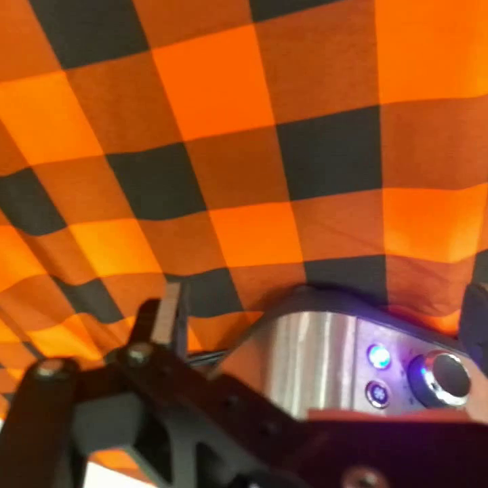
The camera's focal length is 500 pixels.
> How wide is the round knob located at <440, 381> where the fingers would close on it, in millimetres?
28 mm.
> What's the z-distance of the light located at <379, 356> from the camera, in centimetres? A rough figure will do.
23 cm.
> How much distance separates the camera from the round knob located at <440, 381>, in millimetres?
221 mm.
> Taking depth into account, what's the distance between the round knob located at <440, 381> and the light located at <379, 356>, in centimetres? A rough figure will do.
3 cm.
